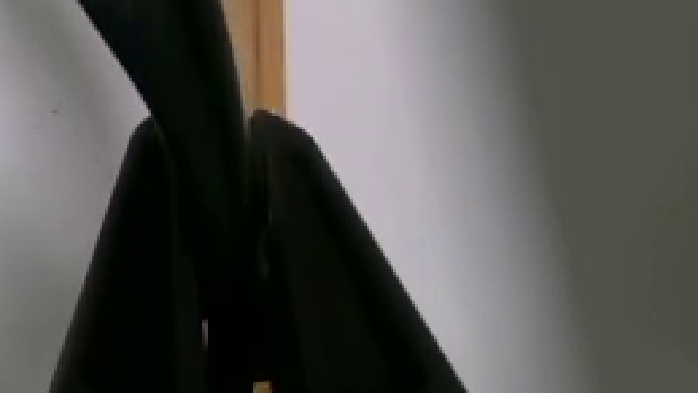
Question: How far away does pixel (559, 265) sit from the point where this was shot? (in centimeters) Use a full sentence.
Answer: In this image, the depth of pixel (559, 265) is roughly 24.7 centimetres.

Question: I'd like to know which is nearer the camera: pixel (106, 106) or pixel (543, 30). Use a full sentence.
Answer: In this photo, of pixel (106, 106) and pixel (543, 30), the one closer to the camera is pixel (106, 106).

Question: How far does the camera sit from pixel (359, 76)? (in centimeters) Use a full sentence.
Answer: The distance between the lens and pixel (359, 76) is 20.6 centimetres.

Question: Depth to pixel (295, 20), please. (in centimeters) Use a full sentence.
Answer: As far as I can tell, pixel (295, 20) is 20.1 centimetres from the camera.

